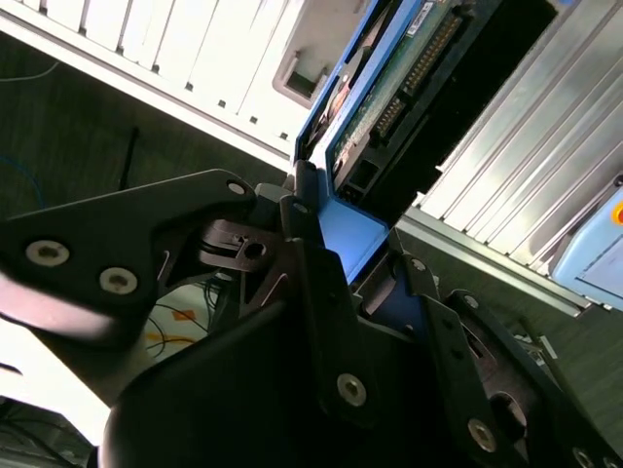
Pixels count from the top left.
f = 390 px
The real-world distance between the surface at (348, 295) and the surface at (24, 112) is approximately 62.1 inches.
The range from the camera to the surface at (269, 296) is 3.9 inches.
From the look of it, the surface at (481, 306) is 4.9 inches from the camera.
The estimated depth of the surface at (302, 290) from the camera is 3.3 inches.
The distance from the camera to the surface at (348, 295) is 3.5 inches.
